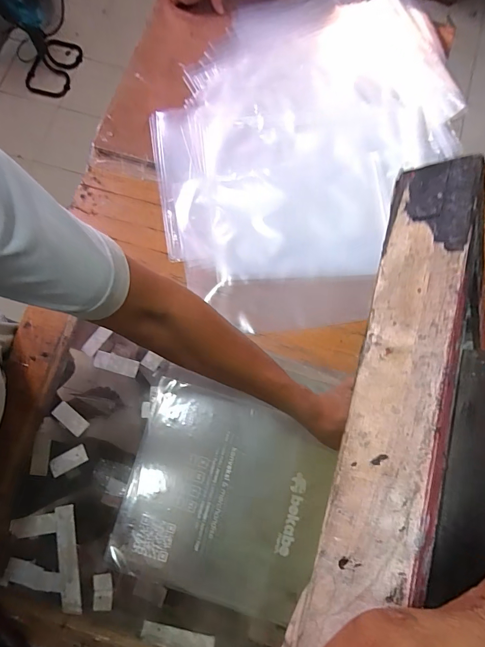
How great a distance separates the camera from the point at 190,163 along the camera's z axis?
64.4 cm

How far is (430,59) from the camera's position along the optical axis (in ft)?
2.370

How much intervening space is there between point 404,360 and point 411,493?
0.153 ft

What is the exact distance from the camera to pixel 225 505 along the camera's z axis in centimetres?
48.9

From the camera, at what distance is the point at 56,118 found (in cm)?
151.2

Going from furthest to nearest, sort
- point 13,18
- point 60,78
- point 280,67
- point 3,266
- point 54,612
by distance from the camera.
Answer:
point 60,78 → point 13,18 → point 280,67 → point 54,612 → point 3,266

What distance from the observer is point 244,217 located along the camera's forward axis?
2.037 feet

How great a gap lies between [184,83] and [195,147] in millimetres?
132

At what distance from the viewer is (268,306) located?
59.9 cm

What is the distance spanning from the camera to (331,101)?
0.676 m

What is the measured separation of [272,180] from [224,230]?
123mm

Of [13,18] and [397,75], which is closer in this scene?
[397,75]

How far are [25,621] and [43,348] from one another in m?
0.386

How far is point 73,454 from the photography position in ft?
1.592

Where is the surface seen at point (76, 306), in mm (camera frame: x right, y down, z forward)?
(-140, -12, 288)

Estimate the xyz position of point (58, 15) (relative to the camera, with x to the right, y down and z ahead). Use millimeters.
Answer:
(-665, -1080, 1345)

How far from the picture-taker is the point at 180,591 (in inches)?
17.59

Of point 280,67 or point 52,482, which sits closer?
point 52,482

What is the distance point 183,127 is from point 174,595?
0.747m

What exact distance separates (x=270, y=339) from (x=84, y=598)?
0.463m

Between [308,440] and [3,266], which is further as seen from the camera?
[308,440]

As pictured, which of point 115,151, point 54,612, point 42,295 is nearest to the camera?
point 42,295

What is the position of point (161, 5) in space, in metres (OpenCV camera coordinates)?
(-0.163, -0.599, 0.746)
